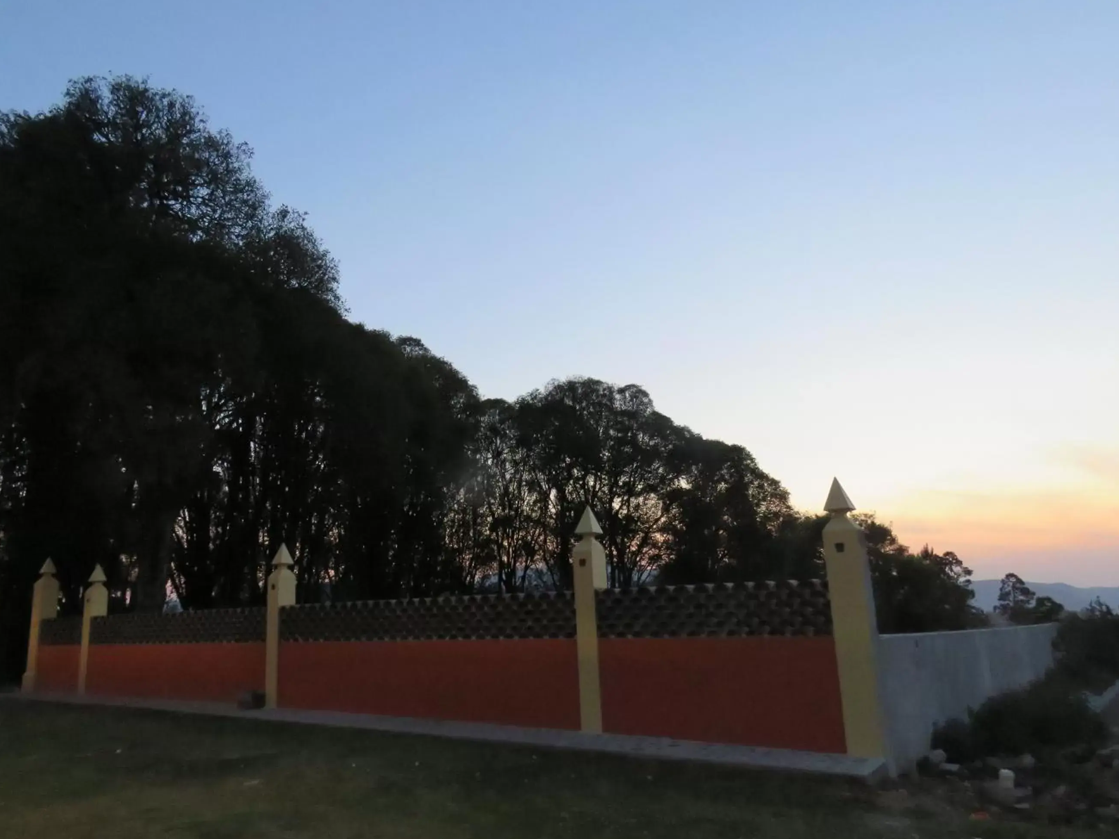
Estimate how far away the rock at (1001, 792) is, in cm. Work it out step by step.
Opposite edges: (981, 786), (1025, 796)
Actual size ≈ 31.0 cm
Size in the image = √((1025 − 981)² + (796 − 786)²) = 45 px
Focal length ≈ 940 px
Depth = focal length × actual size / size in the image = 940 × 31.0 / 45 = 647.6 cm
